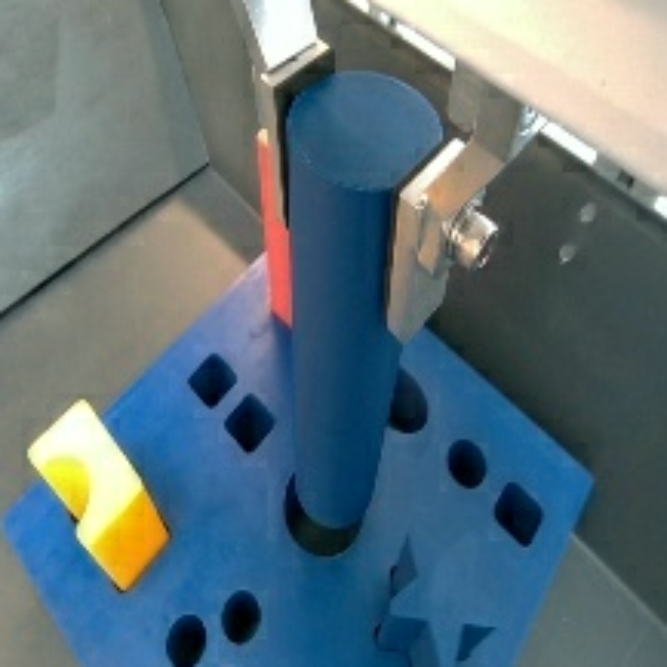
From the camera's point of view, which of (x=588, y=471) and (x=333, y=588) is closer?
(x=333, y=588)

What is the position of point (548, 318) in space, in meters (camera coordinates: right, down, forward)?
(0.126, -0.007, 0.280)

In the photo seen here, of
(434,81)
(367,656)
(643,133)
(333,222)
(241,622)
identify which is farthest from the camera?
(434,81)

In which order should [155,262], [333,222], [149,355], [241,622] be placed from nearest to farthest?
1. [333,222]
2. [241,622]
3. [149,355]
4. [155,262]

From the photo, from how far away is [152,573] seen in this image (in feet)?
0.775

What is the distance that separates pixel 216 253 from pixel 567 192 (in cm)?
26.5

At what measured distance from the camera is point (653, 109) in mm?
62

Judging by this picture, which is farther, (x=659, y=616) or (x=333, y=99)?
(x=659, y=616)

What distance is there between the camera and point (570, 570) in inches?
11.63

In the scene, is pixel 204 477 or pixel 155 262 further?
pixel 155 262

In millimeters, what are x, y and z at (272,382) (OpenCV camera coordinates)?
(-37, 22, 288)

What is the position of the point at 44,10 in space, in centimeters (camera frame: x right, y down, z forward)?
(-22.8, -19.1, 37.8)

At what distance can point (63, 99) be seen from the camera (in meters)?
0.383

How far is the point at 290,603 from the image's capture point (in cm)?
23.2

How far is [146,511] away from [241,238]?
227 millimetres

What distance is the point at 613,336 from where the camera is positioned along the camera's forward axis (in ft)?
0.847

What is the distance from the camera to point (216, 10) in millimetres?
378

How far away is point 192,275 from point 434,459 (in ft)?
0.743

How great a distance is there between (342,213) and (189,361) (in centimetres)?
20.0

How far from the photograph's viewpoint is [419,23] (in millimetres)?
82

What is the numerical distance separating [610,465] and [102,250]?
1.273 ft

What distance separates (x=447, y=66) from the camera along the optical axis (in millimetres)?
274

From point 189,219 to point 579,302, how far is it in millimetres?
308
